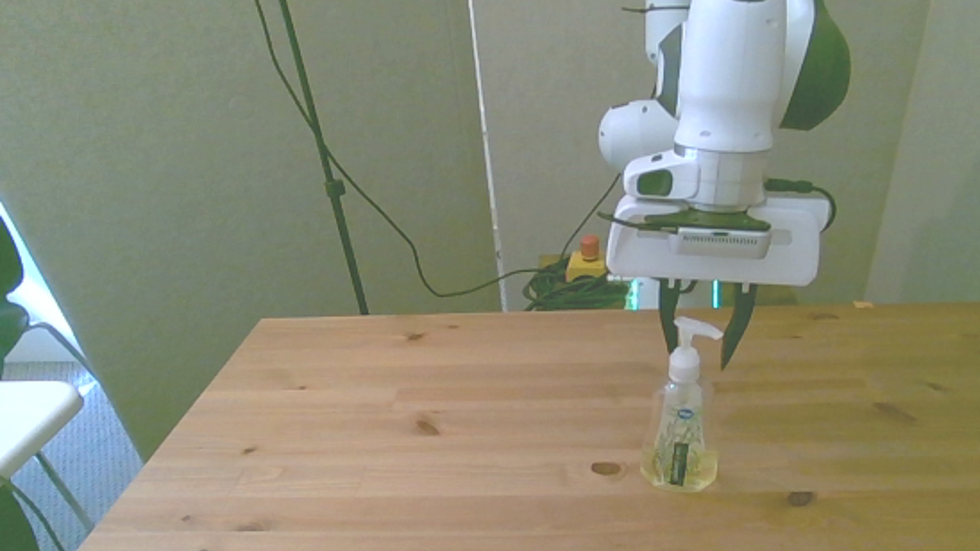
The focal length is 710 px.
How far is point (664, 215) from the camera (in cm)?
63.8
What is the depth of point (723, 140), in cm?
58.6
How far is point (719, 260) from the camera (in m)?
0.66
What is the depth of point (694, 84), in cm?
58.0
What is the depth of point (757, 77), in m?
0.56
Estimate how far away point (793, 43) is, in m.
0.64
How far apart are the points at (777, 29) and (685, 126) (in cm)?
10.0
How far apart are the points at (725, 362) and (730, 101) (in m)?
0.25
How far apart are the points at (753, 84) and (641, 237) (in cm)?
16.1
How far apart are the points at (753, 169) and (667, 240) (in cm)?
10.0
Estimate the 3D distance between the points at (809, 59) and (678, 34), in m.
0.12
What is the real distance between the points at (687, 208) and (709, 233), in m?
0.03
